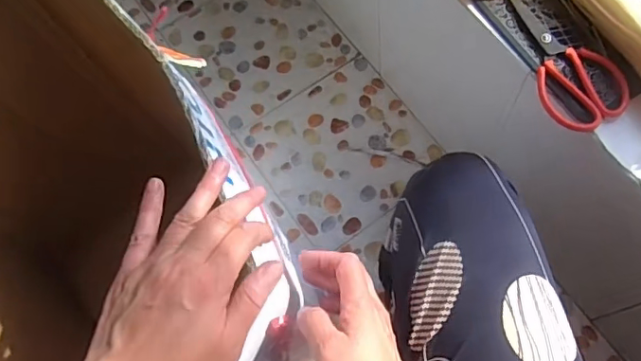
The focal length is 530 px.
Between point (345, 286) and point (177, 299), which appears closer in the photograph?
point (177, 299)

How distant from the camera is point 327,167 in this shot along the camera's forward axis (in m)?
1.003

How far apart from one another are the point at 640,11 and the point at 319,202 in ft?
2.022

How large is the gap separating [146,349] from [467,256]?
232mm

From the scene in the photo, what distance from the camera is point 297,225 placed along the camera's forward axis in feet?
3.220

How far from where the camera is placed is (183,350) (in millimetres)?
326

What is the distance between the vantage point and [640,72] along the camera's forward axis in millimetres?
536

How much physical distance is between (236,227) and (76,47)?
17.07 inches

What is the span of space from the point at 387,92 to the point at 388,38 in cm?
10.5

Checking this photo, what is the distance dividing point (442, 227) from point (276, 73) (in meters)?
0.733

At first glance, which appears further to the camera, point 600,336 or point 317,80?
point 317,80

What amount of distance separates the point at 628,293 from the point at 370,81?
23.75 inches

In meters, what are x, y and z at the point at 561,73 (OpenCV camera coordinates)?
(0.278, -0.123, 0.570)

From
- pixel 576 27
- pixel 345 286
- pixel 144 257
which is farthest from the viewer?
pixel 576 27

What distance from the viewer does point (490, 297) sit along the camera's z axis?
393 millimetres

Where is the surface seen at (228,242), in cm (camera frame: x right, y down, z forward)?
(-5.7, 4.0, 36.5)

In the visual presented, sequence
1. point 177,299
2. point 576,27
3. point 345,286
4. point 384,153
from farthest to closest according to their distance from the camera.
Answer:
1. point 384,153
2. point 576,27
3. point 345,286
4. point 177,299

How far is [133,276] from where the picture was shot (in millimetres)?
363

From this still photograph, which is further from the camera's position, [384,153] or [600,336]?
[384,153]

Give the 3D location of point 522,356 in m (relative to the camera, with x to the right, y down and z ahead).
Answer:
(0.149, 0.130, 0.374)

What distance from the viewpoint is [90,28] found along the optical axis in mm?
655

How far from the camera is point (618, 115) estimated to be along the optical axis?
54.5 cm

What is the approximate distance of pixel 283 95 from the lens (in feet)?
3.512
